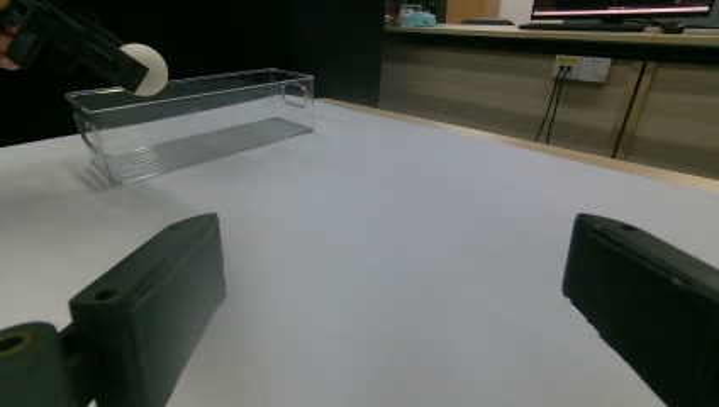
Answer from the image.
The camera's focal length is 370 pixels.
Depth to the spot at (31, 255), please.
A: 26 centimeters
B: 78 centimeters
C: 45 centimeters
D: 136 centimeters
A
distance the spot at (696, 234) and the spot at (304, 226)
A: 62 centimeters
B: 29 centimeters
B
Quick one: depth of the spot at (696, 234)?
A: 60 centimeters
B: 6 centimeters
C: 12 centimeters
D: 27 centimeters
D
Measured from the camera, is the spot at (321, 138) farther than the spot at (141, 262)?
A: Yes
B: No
A
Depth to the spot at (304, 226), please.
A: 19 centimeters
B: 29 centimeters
B
